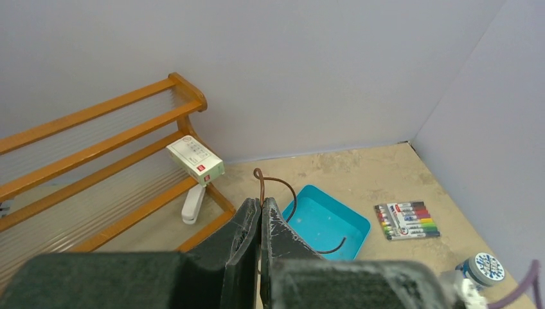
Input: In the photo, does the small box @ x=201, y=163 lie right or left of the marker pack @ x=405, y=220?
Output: Left
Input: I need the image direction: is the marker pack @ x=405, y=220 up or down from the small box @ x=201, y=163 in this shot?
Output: Down
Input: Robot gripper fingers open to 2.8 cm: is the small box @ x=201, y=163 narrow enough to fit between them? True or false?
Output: False
